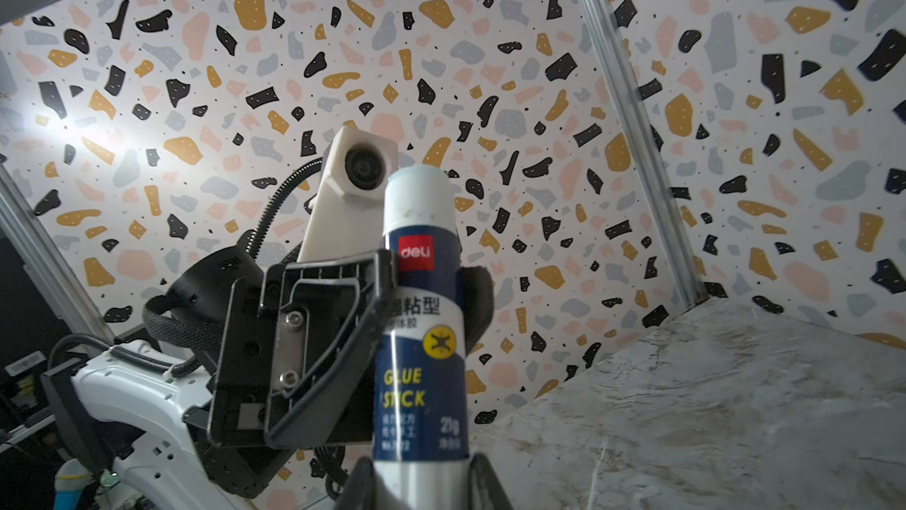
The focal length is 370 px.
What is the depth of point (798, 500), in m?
0.359
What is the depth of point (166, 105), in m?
0.635
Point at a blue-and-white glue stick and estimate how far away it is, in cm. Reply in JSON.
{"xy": [421, 450], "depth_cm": 8.5}
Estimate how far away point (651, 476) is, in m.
0.447
